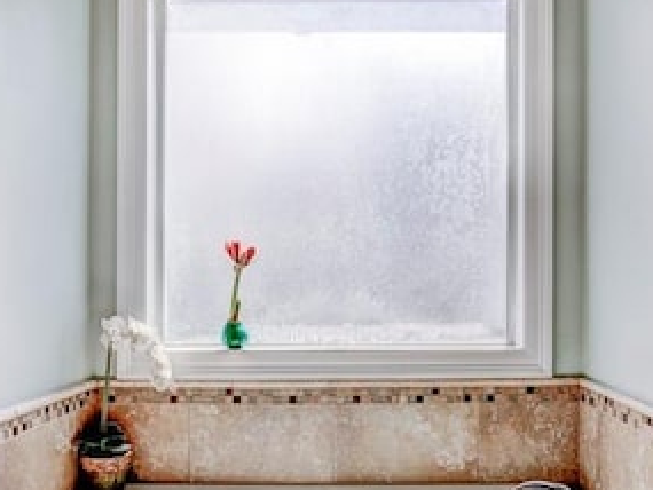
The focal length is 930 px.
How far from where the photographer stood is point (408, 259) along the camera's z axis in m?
2.57

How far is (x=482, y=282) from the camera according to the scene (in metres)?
2.57

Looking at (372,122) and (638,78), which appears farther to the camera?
(372,122)

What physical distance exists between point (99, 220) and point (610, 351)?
1.35 meters

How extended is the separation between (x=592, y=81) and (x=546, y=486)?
113cm

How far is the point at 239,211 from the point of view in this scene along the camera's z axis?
2.57m

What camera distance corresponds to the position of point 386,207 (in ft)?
8.44

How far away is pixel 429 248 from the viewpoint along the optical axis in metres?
2.57

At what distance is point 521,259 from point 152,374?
1027 mm

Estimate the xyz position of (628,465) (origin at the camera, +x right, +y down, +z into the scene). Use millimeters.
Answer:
(660, 482, 2063)

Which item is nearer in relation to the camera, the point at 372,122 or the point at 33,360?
the point at 33,360

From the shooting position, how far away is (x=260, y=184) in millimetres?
2573

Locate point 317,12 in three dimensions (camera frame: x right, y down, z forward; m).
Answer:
(-0.03, -0.65, 2.59)

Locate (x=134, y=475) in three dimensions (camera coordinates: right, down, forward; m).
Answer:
(-0.51, 0.61, 2.47)

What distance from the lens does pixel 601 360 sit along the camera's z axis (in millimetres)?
2342

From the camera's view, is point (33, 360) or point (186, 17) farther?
point (186, 17)

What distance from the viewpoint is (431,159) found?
2.58m

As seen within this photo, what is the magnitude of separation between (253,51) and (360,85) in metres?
0.32

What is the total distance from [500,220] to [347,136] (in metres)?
0.48

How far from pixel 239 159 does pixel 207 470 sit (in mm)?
845

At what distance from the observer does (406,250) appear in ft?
8.43
